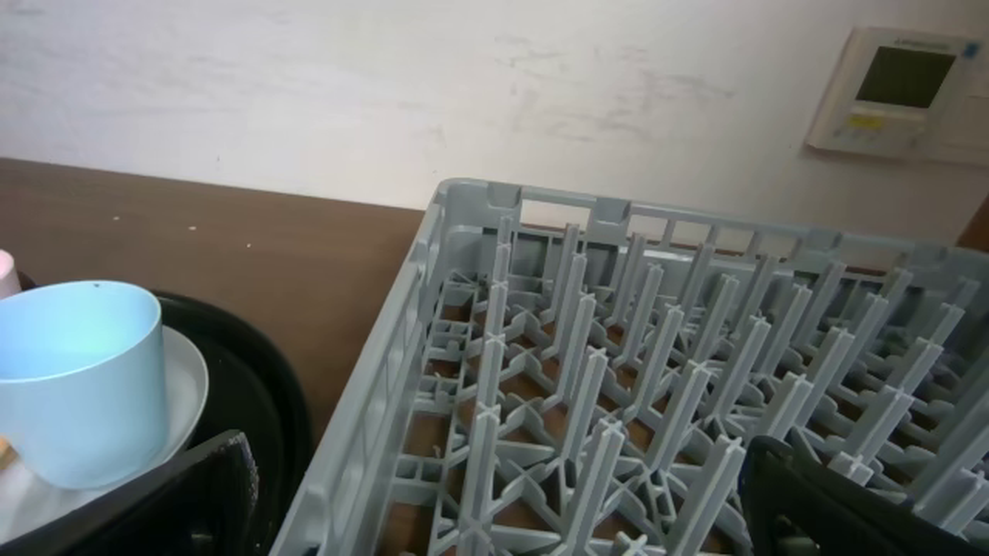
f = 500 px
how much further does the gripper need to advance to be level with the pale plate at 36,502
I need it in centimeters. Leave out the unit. 10.1
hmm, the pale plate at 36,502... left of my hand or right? left
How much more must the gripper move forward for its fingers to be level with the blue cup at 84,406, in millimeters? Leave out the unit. 95
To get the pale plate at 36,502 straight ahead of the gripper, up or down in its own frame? down
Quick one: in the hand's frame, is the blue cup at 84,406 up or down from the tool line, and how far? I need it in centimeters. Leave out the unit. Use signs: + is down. 6.7
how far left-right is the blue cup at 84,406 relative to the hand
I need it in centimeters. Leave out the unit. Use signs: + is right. -17.3
